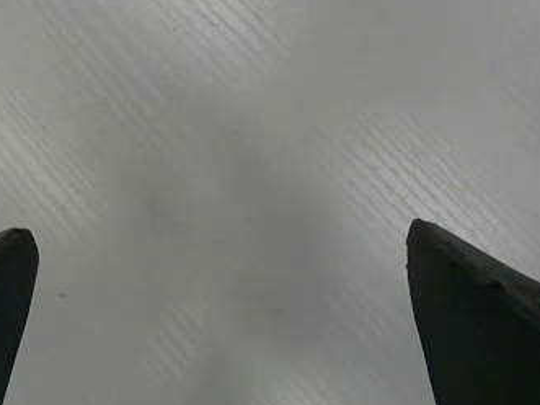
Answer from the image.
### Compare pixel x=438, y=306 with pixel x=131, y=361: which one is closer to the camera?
pixel x=438, y=306

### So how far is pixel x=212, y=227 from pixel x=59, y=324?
7.8cm

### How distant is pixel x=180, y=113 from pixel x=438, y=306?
16.5cm

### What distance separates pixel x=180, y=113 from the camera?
26.7cm

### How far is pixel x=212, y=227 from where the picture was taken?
27.0cm

